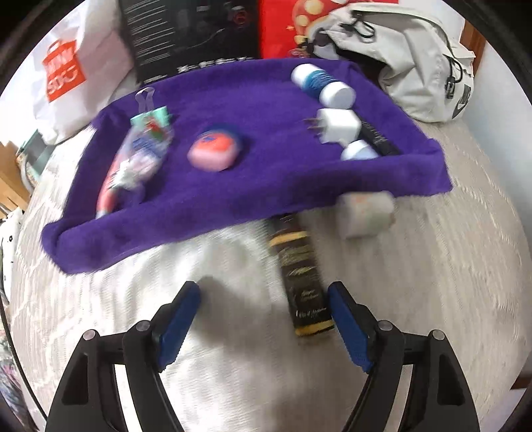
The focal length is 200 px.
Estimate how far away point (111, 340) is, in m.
0.06
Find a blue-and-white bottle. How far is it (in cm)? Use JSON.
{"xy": [321, 84], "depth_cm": 16.8}
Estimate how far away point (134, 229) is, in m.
0.11
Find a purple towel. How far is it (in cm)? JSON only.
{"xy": [232, 99], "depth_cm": 19.9}
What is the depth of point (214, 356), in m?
0.10
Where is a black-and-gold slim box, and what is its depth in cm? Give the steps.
Location: (304, 282)
Endpoints: (281, 279), (317, 269)
Apparent span = √((317 - 281)² + (279 - 269)²) = 37 px
Real span ≈ 2.2 cm
Distance = focal length · real span / apparent span = 200 · 2.2 / 37 = 11.9 cm
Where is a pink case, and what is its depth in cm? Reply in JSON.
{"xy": [212, 151], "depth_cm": 13.9}
